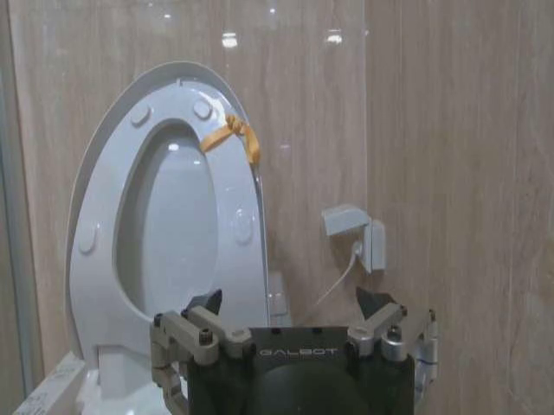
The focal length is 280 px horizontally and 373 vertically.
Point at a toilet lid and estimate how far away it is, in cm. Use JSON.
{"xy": [166, 215], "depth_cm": 55.8}
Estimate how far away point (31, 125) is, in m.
0.812
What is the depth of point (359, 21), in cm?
78.2
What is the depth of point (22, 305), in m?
0.822
